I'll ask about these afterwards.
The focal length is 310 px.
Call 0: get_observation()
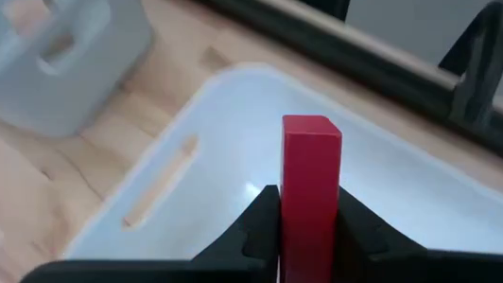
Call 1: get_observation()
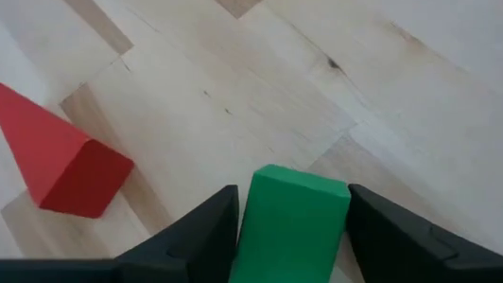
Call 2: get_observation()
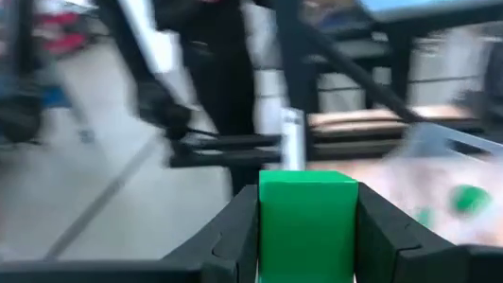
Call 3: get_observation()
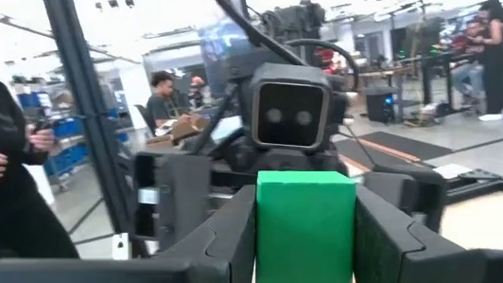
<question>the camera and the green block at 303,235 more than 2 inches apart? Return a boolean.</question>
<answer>true</answer>
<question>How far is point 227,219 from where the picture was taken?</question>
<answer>3.0 inches</answer>
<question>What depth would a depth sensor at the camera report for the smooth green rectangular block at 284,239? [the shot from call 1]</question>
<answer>3.4 inches</answer>
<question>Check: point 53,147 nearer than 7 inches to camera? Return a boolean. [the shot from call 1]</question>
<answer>true</answer>
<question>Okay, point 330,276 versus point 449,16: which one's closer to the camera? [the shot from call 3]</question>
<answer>point 330,276</answer>
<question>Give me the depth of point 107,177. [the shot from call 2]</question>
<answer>89.6 inches</answer>
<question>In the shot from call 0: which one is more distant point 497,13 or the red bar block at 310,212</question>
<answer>point 497,13</answer>
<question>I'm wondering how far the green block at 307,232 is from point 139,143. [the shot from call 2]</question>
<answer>108.3 inches</answer>
